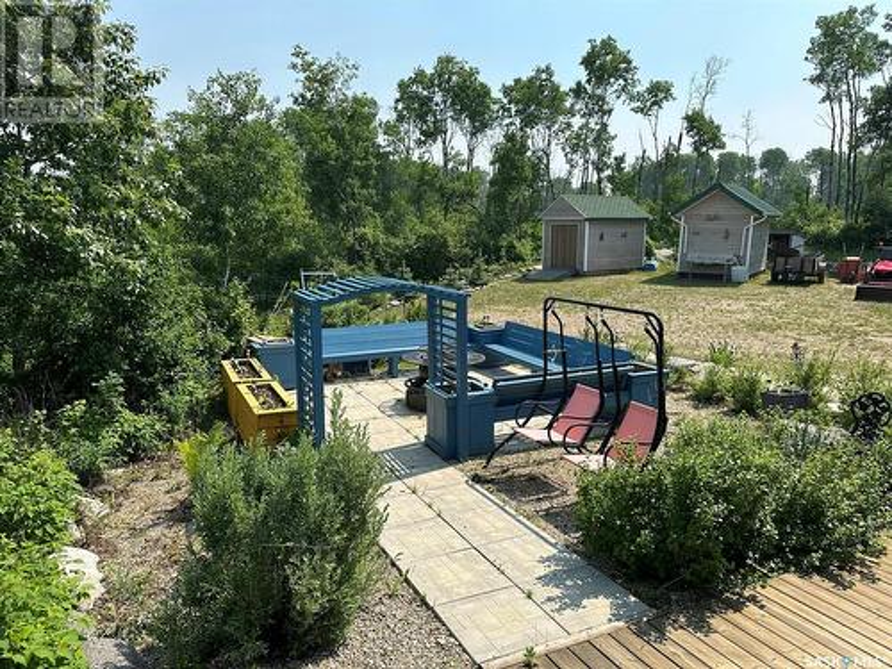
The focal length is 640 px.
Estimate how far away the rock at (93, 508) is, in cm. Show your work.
Opposite edges: (78, 508), (109, 508)
Actual size ≈ 25.7 cm
Size in pixels = 109 − 78 = 31 px
Distance = focal length × actual size / size in pixels = 640 × 25.7 / 31 = 530.6 cm
